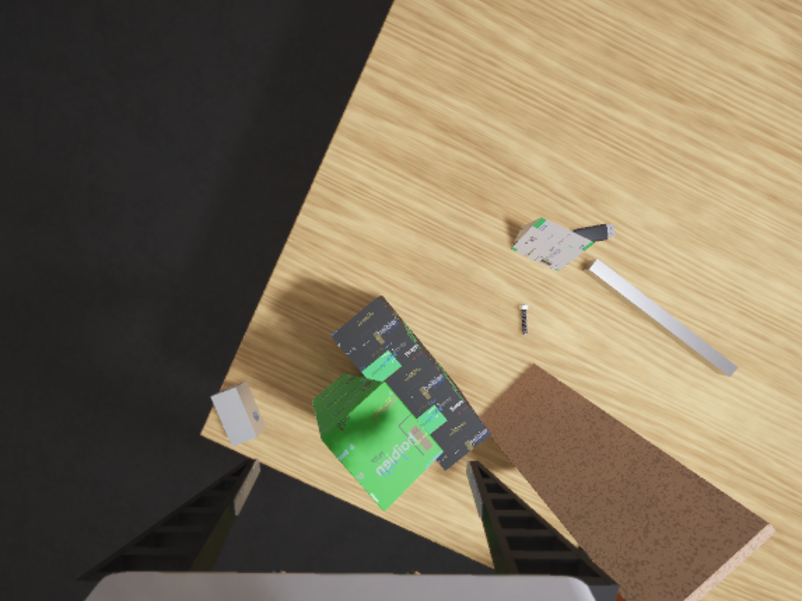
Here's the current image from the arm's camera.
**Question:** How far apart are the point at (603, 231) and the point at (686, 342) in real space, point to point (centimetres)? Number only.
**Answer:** 15.5

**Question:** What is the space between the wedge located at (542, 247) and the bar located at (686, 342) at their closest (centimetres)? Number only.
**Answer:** 2.4

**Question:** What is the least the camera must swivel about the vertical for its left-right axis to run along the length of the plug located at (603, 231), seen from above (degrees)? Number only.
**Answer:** 10

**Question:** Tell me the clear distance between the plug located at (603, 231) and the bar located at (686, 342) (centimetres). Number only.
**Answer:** 1.9

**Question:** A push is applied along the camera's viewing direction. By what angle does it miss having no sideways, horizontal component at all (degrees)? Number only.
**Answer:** 2

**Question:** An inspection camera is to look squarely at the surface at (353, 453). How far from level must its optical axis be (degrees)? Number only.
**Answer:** 73

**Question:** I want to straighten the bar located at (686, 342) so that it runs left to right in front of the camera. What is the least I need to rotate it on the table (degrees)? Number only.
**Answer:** 36

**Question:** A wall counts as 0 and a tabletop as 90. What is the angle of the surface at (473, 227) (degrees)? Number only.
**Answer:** 90

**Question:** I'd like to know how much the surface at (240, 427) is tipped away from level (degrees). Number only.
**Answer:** 0

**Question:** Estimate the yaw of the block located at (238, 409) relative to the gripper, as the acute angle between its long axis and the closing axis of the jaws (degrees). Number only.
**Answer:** 69

